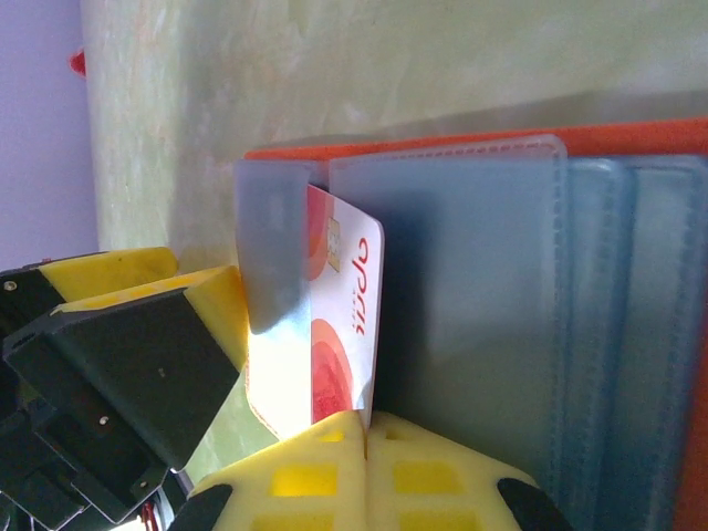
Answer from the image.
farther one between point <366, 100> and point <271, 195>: Point <271, 195>
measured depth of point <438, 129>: 9.0 centimeters
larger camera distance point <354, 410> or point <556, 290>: Point <354, 410>
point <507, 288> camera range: 7.4 centimeters
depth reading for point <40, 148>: 52.2 centimeters
